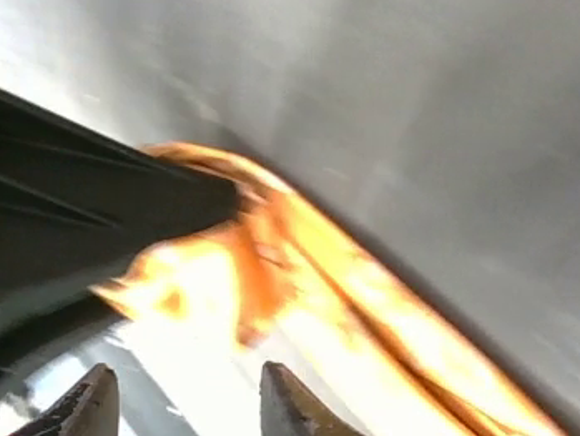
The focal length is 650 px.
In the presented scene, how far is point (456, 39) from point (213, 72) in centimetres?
7.6

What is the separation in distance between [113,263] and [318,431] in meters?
0.09

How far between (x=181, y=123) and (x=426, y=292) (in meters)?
0.09

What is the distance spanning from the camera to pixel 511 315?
13.8 cm

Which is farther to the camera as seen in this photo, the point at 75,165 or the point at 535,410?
the point at 75,165

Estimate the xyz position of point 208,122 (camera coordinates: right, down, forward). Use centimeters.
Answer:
(-2.4, -2.7, 19.0)

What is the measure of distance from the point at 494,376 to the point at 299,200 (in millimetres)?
63

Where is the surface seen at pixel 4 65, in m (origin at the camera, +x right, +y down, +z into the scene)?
(-0.136, -0.073, 0.303)

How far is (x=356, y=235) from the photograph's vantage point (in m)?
0.16

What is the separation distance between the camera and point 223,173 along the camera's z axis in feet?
0.62

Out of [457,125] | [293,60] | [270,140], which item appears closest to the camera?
[457,125]

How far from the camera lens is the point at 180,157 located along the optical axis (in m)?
0.19

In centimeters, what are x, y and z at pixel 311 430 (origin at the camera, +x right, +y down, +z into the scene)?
(0.3, 3.3, 10.1)

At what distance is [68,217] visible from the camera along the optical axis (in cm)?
16.9

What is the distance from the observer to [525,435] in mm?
150

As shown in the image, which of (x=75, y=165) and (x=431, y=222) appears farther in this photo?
(x=75, y=165)

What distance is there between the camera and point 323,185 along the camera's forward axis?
16.4 cm

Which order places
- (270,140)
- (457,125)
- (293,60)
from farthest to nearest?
(270,140), (293,60), (457,125)

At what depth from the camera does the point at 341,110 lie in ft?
0.48

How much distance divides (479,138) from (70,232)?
0.336ft

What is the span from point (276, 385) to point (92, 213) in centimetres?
7.4

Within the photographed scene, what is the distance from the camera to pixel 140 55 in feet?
0.66

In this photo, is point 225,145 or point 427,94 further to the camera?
point 225,145
